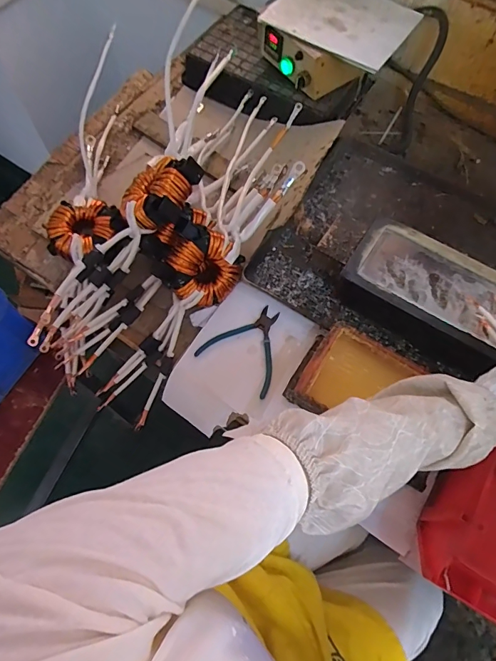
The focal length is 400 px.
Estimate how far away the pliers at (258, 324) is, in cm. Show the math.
Opposite edges: (194, 352), (265, 397)
Actual size across the view ≈ 13.5 cm
Apparent size = √((265 − 194)² + (397 − 352)²) = 84 px
Distance = focal length × actual size / apparent size = 400 × 13.5 / 84 = 64.3 cm
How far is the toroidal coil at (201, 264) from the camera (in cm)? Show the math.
Opposite edges: (162, 269), (241, 269)
Actual size across the view ≈ 12.8 cm
Apparent size = 241 − 162 = 79 px
Distance = focal length × actual size / apparent size = 400 × 12.8 / 79 = 64.8 cm
